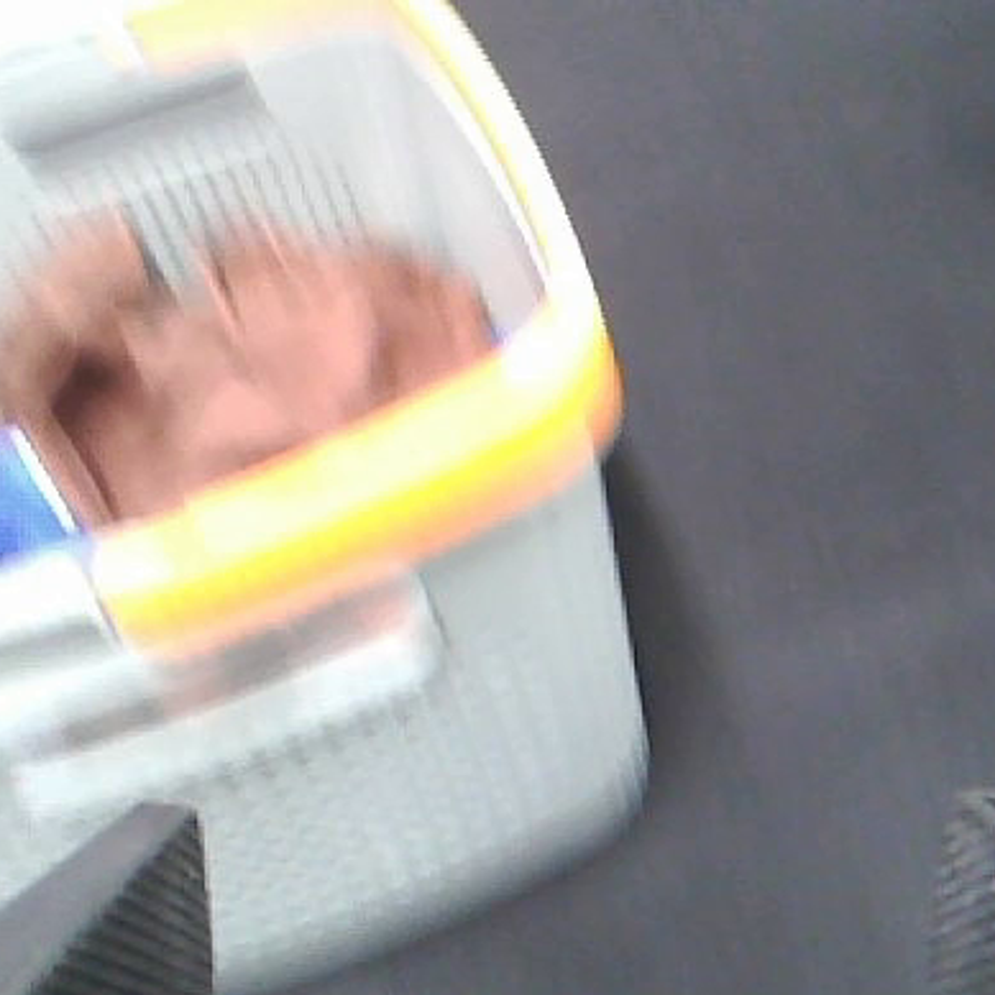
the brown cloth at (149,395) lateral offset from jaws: Left 15 cm.
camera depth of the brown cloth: 49 cm.
